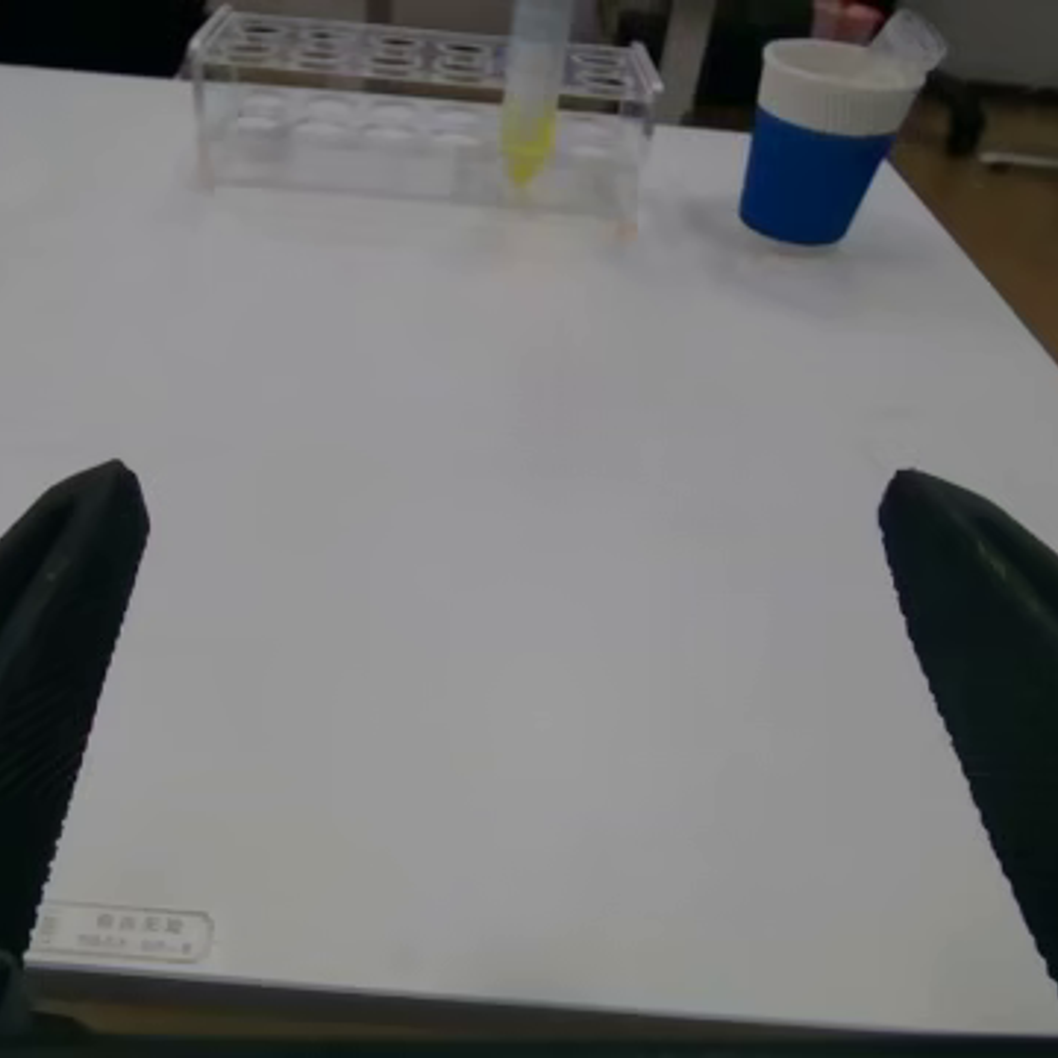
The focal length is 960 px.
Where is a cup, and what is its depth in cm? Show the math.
Pixel: (839, 89)
Edge pixels: (754, 133), (885, 154)
Apparent size = √((885 - 754)² + (154 - 133)²) = 133 px
Real size ≈ 6.4 cm
Depth = focal length × real size / apparent size = 960 × 6.4 / 133 = 46.2 cm
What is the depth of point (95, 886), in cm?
22.5
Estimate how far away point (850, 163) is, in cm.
46.9
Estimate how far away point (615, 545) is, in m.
0.329
